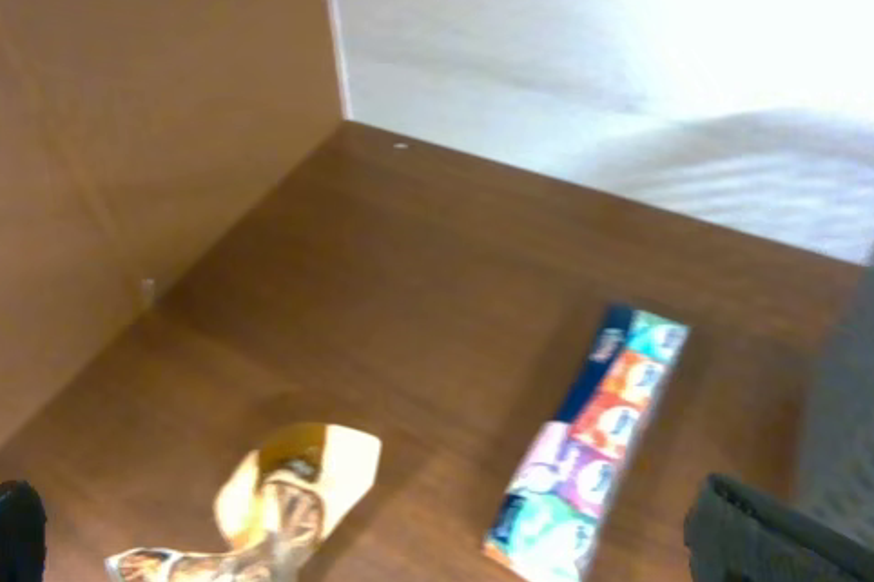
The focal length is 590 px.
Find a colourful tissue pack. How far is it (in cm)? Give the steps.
Position in the image: (541, 541)
Edge pixels: (542, 428), (625, 465)
Size in the image = sqrt((625 - 542)^2 + (465 - 428)^2) = 91 px
Actual size ≈ 6.9 cm
Depth = focal length * actual size / size in the image = 590 * 6.9 / 91 = 44.7 cm
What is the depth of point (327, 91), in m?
0.832
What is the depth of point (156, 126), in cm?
60.5
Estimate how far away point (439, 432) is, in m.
0.552
